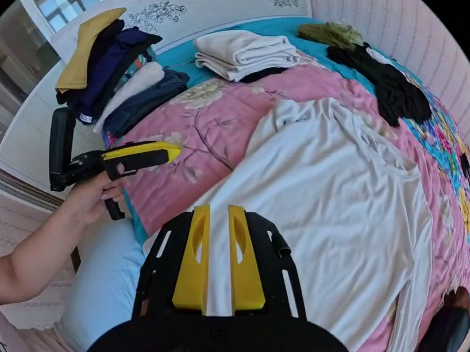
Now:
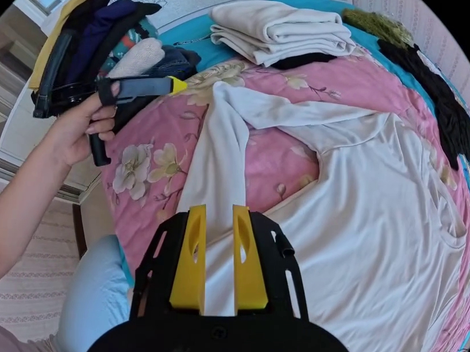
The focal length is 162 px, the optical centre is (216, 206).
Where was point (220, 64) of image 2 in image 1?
[204, 81]
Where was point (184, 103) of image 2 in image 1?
[182, 108]
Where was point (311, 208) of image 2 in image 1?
[271, 153]
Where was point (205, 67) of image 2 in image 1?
[194, 84]
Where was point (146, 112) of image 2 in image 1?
[152, 116]
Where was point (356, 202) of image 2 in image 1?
[301, 149]
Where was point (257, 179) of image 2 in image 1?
[235, 144]
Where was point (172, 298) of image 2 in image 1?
on the gripper
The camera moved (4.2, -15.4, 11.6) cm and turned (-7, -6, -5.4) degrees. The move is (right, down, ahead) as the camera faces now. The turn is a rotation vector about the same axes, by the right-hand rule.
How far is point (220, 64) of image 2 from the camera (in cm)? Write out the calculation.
In image 1: (204, 81)
Lens distortion: too large to triangulate
Estimated depth: about 35.5 cm
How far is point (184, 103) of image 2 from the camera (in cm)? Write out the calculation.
In image 1: (182, 108)
Lens distortion: too large to triangulate
Estimated depth: about 32.7 cm
